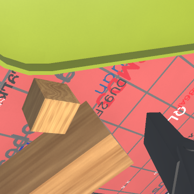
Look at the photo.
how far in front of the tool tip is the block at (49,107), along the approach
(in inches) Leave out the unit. 1.0
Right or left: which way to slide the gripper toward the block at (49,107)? left
